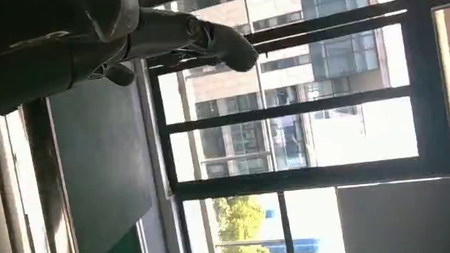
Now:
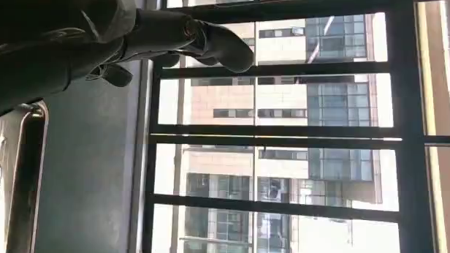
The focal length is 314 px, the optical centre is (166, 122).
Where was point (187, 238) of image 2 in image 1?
[208, 160]
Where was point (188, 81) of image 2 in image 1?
[174, 7]
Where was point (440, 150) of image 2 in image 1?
[446, 12]
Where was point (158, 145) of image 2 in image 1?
[160, 77]
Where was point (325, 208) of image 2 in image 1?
[333, 101]
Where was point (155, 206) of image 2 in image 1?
[171, 137]
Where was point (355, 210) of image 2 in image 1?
[363, 94]
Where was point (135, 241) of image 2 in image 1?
[160, 174]
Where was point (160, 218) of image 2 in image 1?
[178, 148]
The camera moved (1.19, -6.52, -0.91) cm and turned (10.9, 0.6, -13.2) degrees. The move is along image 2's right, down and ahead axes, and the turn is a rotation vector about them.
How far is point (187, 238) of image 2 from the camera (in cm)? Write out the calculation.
In image 1: (208, 160)
Lens distortion: small
Without the rotation = (208, 160) rotated by (-10.9, -0.6, 13.2) degrees = (189, 231)
Disparity in y = 231 − 238 = -7 px, too small to triangulate
Estimated depth ≈ 198.4 cm
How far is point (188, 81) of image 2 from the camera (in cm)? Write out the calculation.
In image 1: (174, 7)
Lens distortion: small
Without the rotation = (174, 7) rotated by (-10.9, -0.6, 13.2) degrees = (189, 75)
Disparity in y = 75 − 81 = -6 px, too small to triangulate
Estimated depth ≈ 219.3 cm
